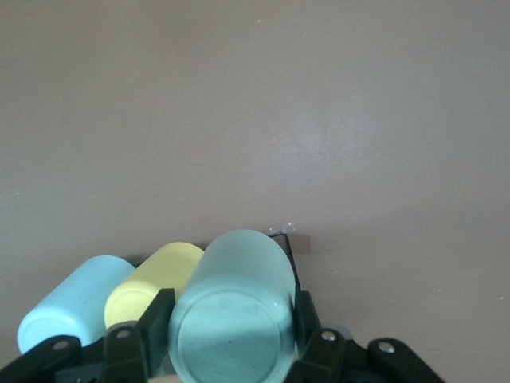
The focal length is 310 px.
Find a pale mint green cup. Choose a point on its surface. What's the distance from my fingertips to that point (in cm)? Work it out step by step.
Where the fingertips would meet: pixel (236, 305), depth ≈ 16.4 cm
Pale mint green cup: pixel (231, 330), depth ≈ 12.9 cm
Ahead = object depth - fingertip depth = 12.9 - 16.4 = -3.5 cm
Right of the fingertips ≈ 0.0 cm
Down from the fingertips ≈ -0.2 cm
Distance = √(ahead² + right² + down²) = √((-3.5)² + 0.0² + (-0.2)²) = 3.5 cm
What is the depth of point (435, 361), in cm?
36.1
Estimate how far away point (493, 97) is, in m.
0.352
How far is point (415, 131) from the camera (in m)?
0.360
